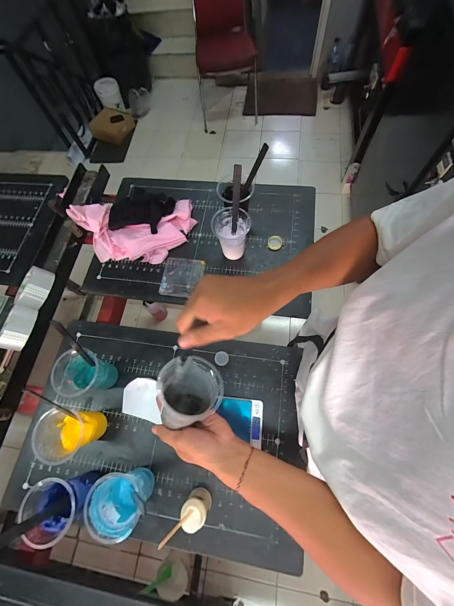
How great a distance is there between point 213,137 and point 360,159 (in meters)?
1.143

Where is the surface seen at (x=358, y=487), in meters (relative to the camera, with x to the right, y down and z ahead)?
(0.149, 0.208, 0.284)

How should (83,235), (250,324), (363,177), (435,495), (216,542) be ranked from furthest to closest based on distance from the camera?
(363,177) > (83,235) > (216,542) > (250,324) > (435,495)

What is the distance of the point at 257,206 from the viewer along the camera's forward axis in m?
0.707

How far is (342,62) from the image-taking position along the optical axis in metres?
1.492

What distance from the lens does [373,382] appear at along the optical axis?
289mm

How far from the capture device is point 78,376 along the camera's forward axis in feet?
1.759

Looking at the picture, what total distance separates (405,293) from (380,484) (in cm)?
19.7

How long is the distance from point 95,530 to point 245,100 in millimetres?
2579

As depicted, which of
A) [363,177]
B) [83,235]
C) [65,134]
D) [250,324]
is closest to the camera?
[250,324]

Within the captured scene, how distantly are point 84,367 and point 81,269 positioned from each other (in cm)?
111.3

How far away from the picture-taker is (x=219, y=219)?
23.31 inches

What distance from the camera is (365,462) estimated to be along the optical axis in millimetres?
282

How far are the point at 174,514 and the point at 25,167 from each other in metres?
2.697

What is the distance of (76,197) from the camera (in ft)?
2.618

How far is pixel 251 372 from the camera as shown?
561 millimetres

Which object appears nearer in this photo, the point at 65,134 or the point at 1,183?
the point at 1,183

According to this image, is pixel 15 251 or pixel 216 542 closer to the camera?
pixel 216 542

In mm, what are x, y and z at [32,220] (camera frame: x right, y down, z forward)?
(-589, -250, 764)

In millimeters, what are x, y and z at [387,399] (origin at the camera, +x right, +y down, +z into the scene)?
(169, 102, 265)

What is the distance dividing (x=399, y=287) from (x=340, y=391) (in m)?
0.151

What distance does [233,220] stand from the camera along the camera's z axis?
59.3cm

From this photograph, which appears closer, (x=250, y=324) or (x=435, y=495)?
(x=435, y=495)
